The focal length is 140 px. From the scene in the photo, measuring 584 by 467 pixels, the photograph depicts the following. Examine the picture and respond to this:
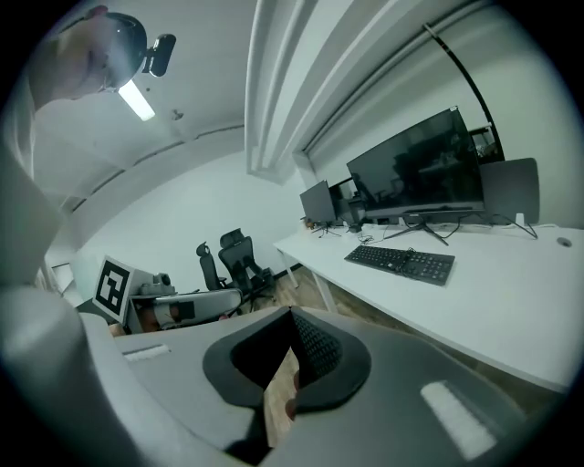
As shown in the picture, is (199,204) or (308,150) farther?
(199,204)

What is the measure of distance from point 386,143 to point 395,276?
57.7 cm

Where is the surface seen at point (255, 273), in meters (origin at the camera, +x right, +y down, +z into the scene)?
(-0.599, 0.613, 2.191)

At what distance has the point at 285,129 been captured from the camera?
144.0 centimetres

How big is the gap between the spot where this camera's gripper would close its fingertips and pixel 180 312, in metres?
0.118

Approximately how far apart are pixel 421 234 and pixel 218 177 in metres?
2.789

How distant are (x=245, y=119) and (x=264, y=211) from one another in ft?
5.163

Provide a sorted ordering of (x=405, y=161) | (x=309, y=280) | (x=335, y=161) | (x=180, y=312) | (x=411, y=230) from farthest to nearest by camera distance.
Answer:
(x=309, y=280)
(x=335, y=161)
(x=411, y=230)
(x=405, y=161)
(x=180, y=312)

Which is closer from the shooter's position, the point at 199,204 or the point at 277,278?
the point at 199,204

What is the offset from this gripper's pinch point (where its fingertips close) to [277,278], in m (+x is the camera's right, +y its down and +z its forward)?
(-0.283, 0.802, 2.581)

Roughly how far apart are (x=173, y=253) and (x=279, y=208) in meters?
2.107

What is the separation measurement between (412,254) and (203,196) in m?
2.758

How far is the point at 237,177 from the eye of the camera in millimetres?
2318

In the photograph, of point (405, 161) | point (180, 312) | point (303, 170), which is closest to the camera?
point (180, 312)

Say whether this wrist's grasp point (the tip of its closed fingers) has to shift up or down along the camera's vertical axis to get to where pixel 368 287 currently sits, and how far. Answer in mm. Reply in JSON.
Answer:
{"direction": "down", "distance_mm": 129}

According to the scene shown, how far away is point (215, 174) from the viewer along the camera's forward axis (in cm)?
219.3

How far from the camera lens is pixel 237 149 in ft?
7.525

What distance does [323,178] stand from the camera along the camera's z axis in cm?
174.1

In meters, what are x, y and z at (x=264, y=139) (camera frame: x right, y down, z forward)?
(-0.356, -1.228, 1.522)

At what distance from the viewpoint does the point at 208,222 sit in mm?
2190

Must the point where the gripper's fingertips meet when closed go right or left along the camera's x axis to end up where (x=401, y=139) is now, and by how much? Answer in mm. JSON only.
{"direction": "right", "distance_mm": 466}

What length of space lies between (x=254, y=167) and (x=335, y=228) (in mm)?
1945

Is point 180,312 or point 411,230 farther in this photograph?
point 411,230

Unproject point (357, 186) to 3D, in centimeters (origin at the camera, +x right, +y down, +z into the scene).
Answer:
(40.4, -30.8, 78.7)

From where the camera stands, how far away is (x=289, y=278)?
2.620 m

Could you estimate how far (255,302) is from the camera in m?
2.253

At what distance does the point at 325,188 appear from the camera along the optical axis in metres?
1.198
